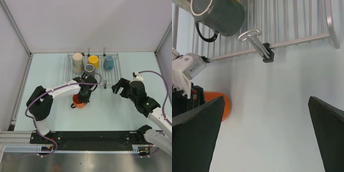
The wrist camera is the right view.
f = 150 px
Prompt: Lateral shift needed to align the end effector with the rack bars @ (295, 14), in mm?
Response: Just about 66 millimetres right.

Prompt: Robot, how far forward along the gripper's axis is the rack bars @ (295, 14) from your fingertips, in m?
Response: 0.245 metres forward.

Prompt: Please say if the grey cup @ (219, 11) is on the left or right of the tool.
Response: From what I can see, left.

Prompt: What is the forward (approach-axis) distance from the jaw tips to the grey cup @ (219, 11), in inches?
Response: That'd be 8.5 inches.

